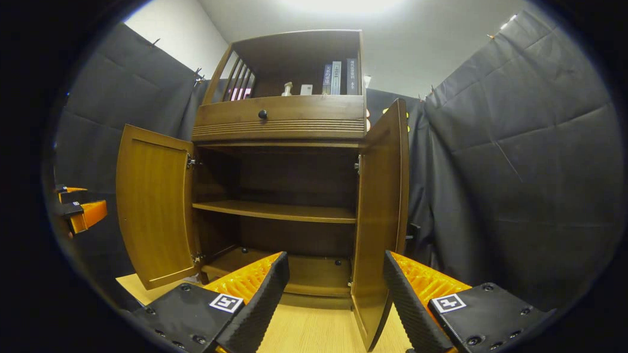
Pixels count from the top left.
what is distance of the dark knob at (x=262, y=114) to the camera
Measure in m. 0.499 m
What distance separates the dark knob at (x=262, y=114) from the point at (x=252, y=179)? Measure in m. 0.431 m
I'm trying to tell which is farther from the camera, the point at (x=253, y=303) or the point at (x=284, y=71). the point at (x=284, y=71)
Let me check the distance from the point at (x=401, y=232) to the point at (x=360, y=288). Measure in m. 0.286 m
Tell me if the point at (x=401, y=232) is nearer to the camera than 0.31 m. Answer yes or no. yes
